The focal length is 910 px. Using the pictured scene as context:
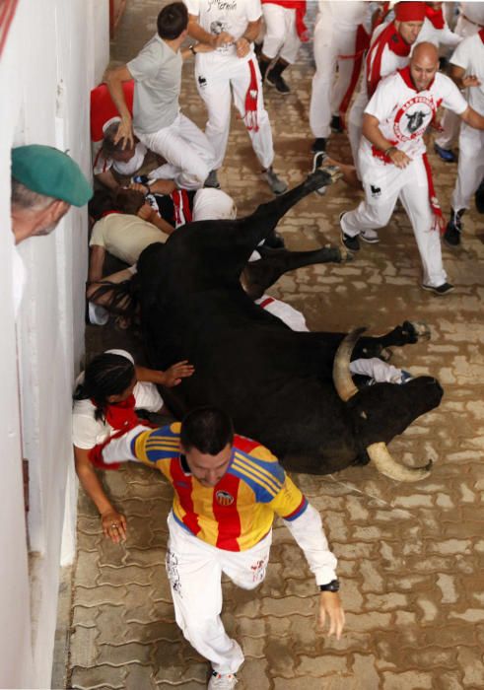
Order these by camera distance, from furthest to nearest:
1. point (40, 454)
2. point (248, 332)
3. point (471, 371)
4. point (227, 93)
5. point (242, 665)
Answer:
point (227, 93) → point (471, 371) → point (248, 332) → point (242, 665) → point (40, 454)

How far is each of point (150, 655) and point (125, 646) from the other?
13cm

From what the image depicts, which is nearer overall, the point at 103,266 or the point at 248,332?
the point at 248,332

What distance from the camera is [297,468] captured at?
15.5ft

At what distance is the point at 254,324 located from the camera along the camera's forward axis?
512 centimetres

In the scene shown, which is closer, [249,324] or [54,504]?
[54,504]

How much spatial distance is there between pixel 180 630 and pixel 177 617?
44cm

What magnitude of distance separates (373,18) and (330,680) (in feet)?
21.2

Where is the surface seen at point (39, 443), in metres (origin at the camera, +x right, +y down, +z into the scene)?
(-0.72, 0.35, 3.25)

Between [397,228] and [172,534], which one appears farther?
[397,228]

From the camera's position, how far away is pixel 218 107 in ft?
23.2

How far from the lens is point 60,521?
4164 mm

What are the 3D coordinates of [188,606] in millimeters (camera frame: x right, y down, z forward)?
(-222, 1092, 3791)

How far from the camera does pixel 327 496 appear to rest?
5.04 meters

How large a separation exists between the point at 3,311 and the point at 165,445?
1.52 meters

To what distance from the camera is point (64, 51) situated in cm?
421

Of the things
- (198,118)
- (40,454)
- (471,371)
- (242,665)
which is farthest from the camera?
(198,118)

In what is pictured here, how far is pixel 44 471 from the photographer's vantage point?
3.41 metres

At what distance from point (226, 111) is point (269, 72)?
2.45 metres

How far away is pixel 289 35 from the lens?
8.97 metres

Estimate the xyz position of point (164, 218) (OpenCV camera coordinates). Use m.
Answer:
(-0.55, -0.89, 6.40)

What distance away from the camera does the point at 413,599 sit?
456 centimetres

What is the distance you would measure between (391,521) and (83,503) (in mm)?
1672
